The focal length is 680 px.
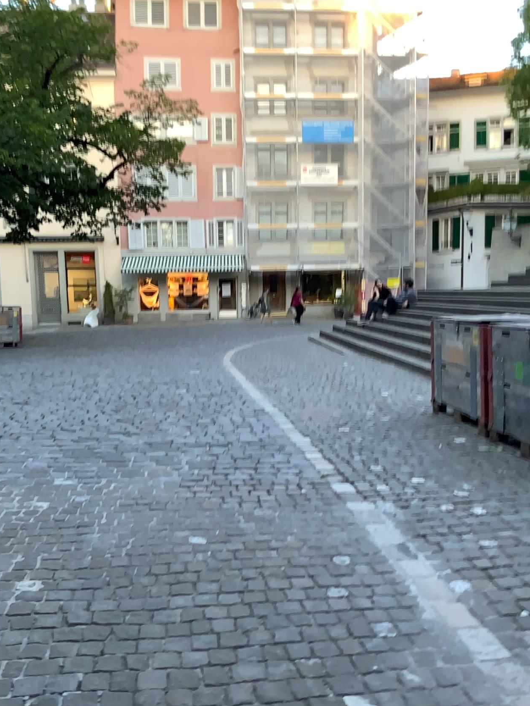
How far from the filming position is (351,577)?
2952mm

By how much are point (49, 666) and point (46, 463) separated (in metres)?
2.50

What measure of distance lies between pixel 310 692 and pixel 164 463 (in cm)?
272

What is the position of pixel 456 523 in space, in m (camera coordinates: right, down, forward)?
(1.01, 0.90, 3.57)

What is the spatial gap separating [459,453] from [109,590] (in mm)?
2872

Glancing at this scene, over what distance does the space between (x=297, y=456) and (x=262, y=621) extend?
7.66ft

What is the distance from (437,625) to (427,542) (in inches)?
31.8

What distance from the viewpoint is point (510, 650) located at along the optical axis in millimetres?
2385

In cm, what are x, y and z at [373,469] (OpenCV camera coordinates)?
(73, 79, 455)

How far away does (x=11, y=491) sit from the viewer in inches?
157

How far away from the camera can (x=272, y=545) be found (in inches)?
130

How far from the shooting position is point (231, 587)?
2844 mm

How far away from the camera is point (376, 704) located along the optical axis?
2078 millimetres

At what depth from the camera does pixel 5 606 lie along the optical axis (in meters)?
2.62

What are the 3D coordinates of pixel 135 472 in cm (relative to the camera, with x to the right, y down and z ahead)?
(-86, 80, 447)

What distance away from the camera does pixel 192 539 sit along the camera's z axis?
3361 millimetres

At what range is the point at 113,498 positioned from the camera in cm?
396
